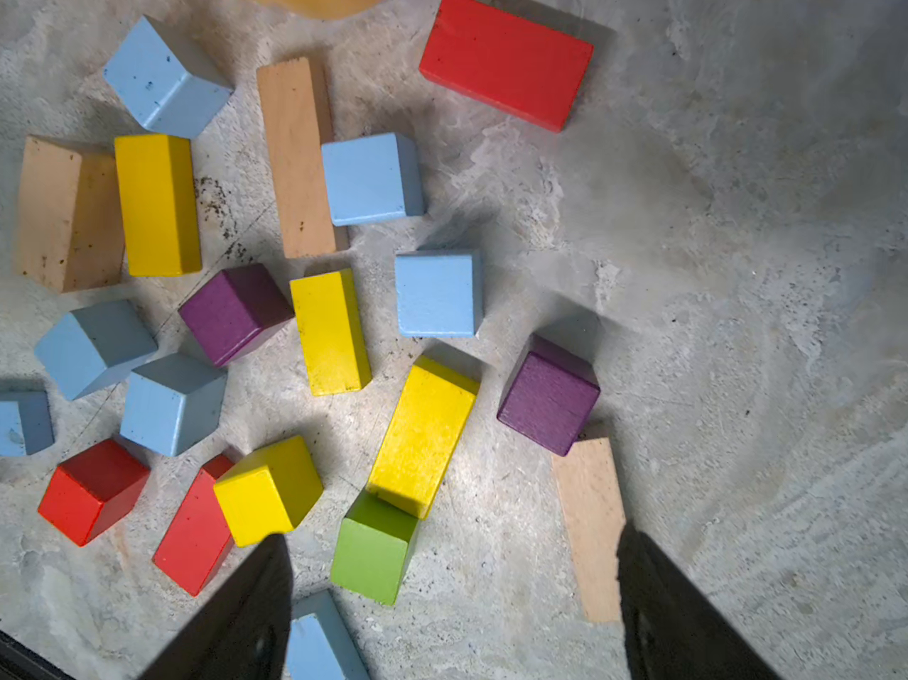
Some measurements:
The gap between the jaw tips and the purple cube at <235, 311> is about 140 mm.
To land the fingertips on the yellow brick at <155, 170>, translate the gripper 130 mm left, 37 mm up and 148 mm forward.
In the wrist camera image, pointing straight at the blue block at <164, 77> requires the gripper to move up.
To grasp the blue block at <164, 77>, the jaws have to slide left.
The camera sees the blue block at <164, 77> at a depth of 189 mm.
